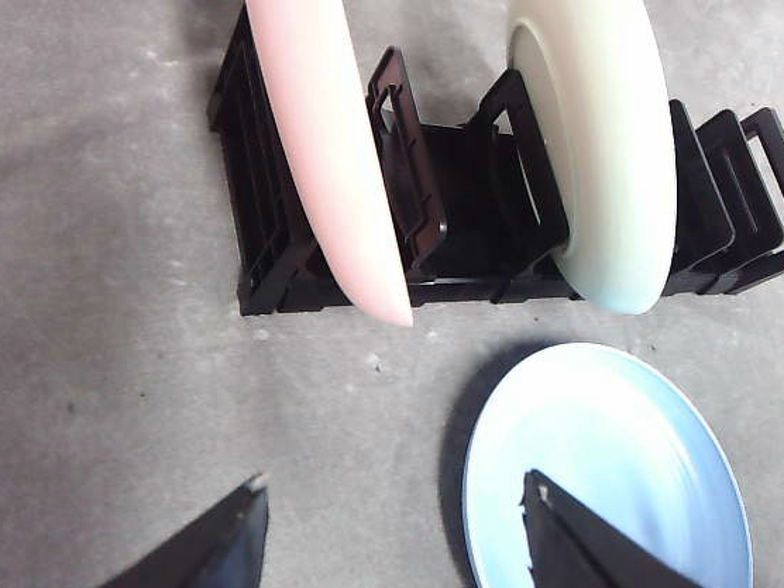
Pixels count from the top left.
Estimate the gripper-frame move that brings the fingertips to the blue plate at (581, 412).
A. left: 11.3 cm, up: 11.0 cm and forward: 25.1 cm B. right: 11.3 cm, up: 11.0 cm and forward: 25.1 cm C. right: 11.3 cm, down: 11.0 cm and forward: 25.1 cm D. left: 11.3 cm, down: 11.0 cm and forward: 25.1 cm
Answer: C
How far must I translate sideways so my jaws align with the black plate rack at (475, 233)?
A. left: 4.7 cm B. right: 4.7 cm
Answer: B
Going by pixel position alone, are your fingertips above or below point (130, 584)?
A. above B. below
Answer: A
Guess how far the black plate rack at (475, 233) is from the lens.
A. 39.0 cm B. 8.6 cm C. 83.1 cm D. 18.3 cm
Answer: A
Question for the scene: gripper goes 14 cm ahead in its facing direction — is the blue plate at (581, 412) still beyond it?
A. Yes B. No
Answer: A
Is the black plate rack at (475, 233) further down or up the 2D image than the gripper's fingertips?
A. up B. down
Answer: A
